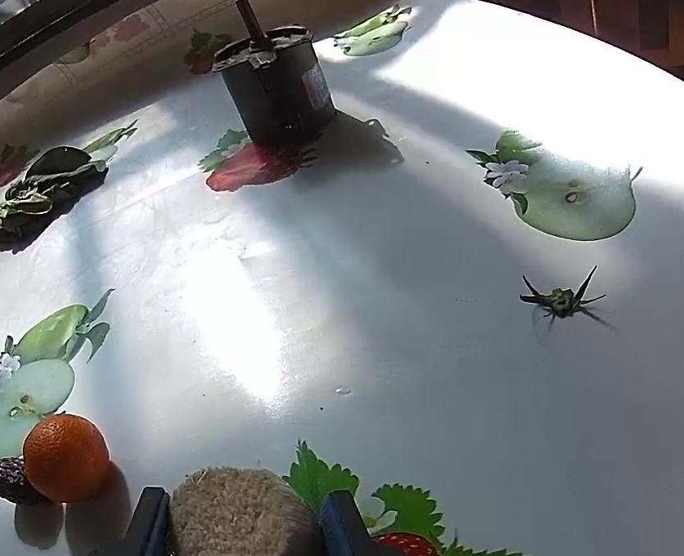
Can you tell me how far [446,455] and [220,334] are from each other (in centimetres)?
10.0

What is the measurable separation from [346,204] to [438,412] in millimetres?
118

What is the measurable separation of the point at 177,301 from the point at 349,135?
0.140 meters

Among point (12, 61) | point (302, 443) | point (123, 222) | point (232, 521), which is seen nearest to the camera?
point (232, 521)

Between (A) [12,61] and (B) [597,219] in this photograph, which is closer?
(B) [597,219]

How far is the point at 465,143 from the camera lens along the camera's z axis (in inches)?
9.70

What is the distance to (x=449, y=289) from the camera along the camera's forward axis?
17.9 cm

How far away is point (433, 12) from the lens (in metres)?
0.359

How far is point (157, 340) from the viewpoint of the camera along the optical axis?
197 mm

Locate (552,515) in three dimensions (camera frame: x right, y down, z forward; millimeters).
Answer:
(58, 58, 113)

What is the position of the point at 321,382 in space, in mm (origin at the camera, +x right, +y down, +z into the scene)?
(-7, 34, 162)

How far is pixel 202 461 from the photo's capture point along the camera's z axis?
0.149 m

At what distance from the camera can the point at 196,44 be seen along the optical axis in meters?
0.492

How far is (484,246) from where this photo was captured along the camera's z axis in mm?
191

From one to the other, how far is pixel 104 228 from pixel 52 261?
40 mm

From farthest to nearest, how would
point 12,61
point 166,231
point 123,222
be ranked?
1. point 12,61
2. point 123,222
3. point 166,231

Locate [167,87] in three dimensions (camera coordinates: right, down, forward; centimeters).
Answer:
(-16.7, -20.1, 46.7)

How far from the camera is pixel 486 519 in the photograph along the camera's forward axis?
0.383 feet

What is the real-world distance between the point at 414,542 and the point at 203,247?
170 mm

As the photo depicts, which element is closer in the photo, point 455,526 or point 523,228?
point 455,526

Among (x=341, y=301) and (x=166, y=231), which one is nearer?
(x=341, y=301)

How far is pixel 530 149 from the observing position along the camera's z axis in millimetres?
224

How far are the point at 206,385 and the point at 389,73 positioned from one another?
0.258 metres
